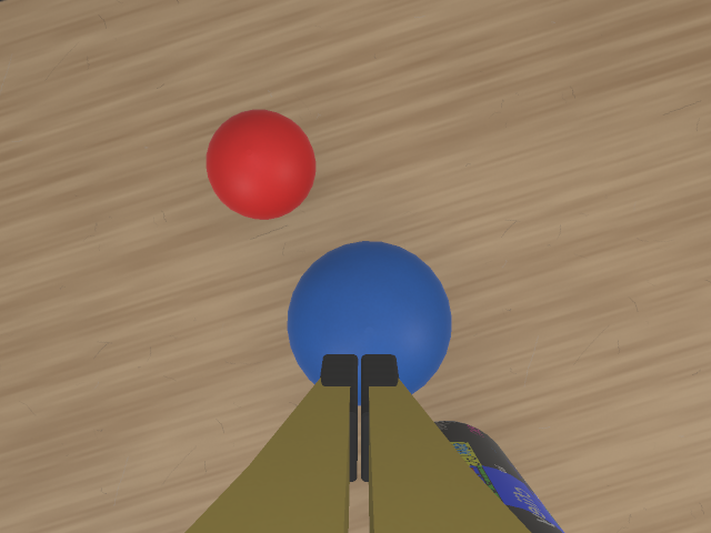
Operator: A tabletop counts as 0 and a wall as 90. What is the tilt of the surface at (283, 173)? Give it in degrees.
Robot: 39°
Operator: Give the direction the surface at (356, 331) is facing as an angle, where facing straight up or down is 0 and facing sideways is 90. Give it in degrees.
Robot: 9°
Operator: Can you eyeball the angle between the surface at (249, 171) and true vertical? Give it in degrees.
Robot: 71°
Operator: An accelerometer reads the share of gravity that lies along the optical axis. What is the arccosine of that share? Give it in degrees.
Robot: 2°
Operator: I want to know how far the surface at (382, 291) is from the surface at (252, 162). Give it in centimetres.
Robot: 6cm
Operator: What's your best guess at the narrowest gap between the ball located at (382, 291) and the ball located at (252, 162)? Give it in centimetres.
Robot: 2cm
